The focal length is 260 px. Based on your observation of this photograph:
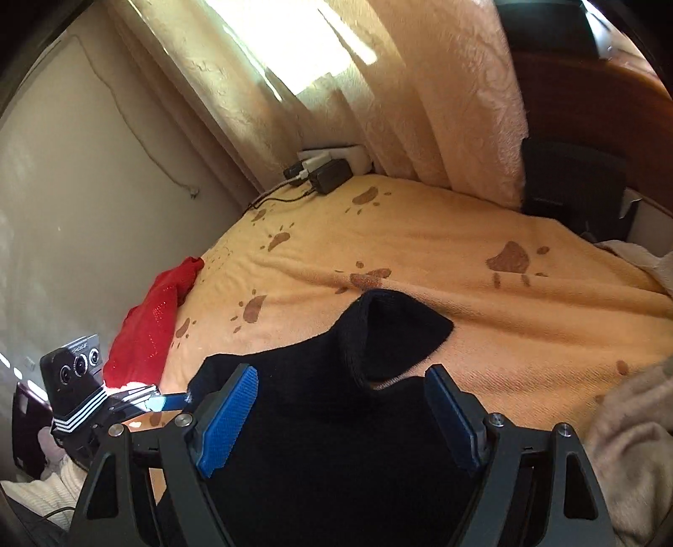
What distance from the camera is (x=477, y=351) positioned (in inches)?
6.05

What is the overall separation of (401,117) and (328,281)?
0.616ft

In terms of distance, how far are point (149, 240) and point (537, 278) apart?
1.23m

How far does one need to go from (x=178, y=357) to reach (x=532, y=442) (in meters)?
0.41

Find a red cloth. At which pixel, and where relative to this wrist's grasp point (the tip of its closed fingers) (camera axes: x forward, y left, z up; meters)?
(152, 320), offset (0.218, 0.313, -0.007)

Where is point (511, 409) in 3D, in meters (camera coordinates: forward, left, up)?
(0.120, -0.104, -0.070)

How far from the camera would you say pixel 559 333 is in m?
0.12

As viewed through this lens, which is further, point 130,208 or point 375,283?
point 130,208

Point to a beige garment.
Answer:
[631, 442]

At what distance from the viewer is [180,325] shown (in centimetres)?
38.7

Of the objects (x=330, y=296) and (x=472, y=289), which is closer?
(x=472, y=289)

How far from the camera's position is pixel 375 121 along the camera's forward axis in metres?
0.26

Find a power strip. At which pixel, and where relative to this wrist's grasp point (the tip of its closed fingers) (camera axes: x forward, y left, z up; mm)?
(359, 160), offset (257, -33, 259)

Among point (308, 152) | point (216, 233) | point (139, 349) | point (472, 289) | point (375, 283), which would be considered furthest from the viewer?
point (216, 233)

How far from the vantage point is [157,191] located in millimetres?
810

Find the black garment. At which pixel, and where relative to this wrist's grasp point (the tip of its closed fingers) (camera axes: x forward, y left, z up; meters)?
[337, 455], offset (0.022, 0.003, -0.072)

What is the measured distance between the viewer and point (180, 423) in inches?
2.59

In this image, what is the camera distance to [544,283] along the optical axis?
14.9cm

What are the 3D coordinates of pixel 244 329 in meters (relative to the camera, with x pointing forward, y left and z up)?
(0.289, 0.112, -0.041)

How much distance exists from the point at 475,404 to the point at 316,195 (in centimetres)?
42.7

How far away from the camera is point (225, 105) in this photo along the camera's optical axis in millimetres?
430

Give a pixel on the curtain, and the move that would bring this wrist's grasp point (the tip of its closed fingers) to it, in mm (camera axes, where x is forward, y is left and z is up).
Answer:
(442, 105), offset (23, -80, 186)
